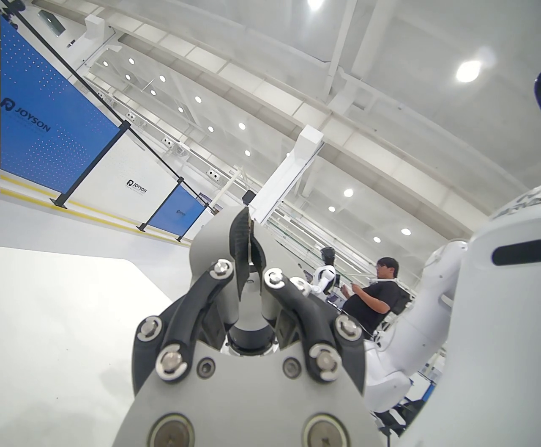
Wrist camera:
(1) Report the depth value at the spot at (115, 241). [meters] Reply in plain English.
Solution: Looking through the camera, the spot at (115, 241) is about 2.28 meters away.
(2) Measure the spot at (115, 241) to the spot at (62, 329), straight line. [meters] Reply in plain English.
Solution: The distance separating the spot at (115, 241) and the spot at (62, 329) is roughly 2.35 meters.
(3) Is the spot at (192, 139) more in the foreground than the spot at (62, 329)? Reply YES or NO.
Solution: NO
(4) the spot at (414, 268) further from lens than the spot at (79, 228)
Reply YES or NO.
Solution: YES
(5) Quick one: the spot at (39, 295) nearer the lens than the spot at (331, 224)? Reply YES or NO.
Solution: YES
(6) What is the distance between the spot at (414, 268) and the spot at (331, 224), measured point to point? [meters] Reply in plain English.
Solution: The distance of the spot at (414, 268) from the spot at (331, 224) is about 2.66 meters.
